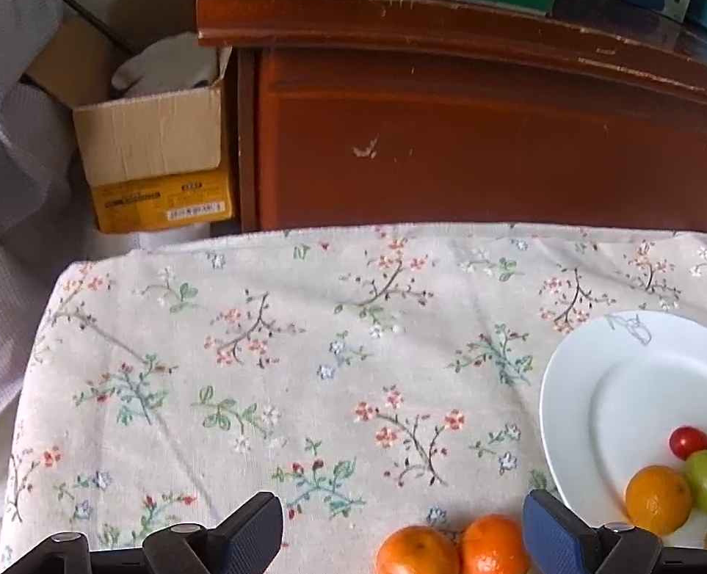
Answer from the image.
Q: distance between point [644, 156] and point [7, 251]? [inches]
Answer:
about 19.6 in
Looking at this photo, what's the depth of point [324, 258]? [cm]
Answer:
about 34.6 cm
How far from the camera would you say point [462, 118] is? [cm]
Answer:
about 31.4 cm
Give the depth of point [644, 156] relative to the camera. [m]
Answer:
about 0.346 m
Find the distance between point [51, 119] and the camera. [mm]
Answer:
about 384 mm
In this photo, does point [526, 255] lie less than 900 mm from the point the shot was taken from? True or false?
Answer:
true
